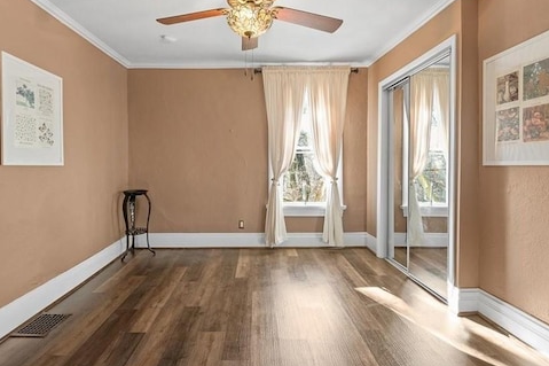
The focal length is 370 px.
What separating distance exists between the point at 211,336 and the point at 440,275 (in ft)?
7.47

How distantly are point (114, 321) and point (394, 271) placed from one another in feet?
10.2

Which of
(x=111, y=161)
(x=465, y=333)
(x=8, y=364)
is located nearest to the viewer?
(x=8, y=364)

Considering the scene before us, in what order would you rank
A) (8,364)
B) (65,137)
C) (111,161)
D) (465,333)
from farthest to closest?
(111,161) → (65,137) → (465,333) → (8,364)

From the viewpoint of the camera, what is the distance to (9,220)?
281 cm

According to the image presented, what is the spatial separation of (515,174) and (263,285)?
2.49 m

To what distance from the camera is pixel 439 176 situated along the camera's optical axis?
3675 millimetres

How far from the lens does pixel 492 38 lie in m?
3.01

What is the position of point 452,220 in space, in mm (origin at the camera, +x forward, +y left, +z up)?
(3365, -1544, -323)

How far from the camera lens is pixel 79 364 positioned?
7.92 feet

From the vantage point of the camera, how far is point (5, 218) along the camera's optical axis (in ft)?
9.06

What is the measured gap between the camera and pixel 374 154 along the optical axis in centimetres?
533

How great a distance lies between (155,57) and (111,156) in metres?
1.51

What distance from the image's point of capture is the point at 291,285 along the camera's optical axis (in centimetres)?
403

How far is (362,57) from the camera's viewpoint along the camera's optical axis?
17.3 feet

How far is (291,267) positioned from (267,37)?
9.12 ft

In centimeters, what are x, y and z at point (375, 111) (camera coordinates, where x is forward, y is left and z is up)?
(524, -140, 100)

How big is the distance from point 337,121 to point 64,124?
3553mm

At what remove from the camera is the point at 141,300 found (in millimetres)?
3541

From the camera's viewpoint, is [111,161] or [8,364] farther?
[111,161]

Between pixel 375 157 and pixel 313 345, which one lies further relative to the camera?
pixel 375 157

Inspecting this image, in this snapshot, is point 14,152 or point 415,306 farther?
point 415,306

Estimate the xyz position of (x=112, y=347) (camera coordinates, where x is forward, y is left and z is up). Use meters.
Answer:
(2.64, 1.14, -1.15)
